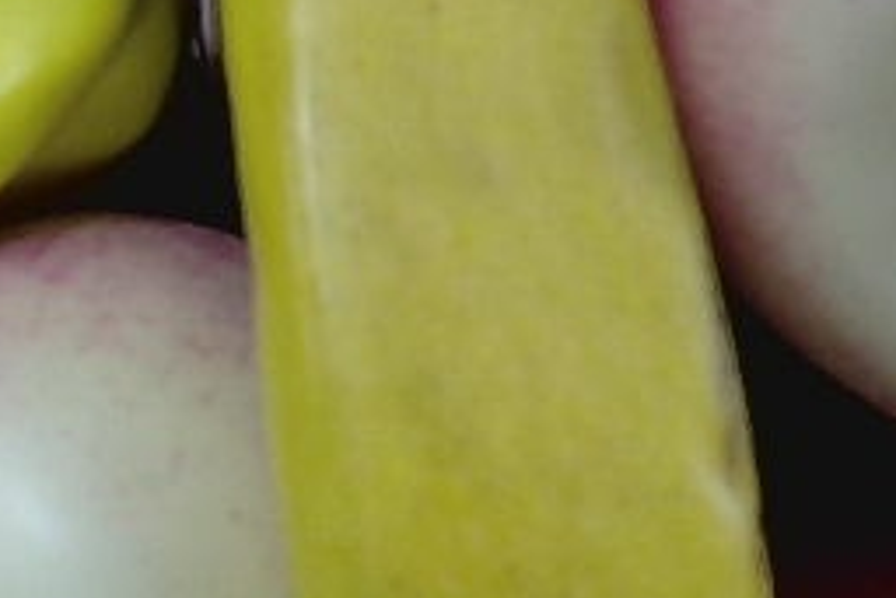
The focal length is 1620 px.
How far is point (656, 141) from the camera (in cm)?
12.4
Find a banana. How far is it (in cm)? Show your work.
Location: (498, 368)
Endpoints: (263, 362), (723, 322)
Apparent size = √((723 - 263)² + (362 - 322)²) = 462 px
Actual size ≈ 3.5 cm
Distance = focal length · actual size / apparent size = 1620 · 3.5 / 462 = 12.3 cm
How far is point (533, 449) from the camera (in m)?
0.12
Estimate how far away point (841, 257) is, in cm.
12.6
